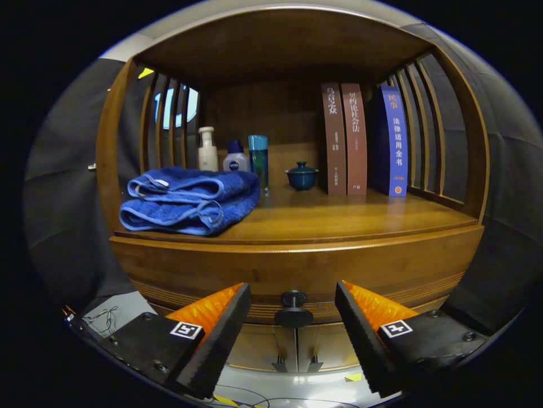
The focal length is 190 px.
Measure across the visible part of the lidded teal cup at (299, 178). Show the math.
True size ≈ 6.1 cm
Edges: (291, 187), (311, 167)
Apparent size = √((311 − 291)² + (187 − 167)²) = 28 px
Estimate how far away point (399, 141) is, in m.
0.282
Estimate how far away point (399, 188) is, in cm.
31.4
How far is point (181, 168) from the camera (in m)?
0.281
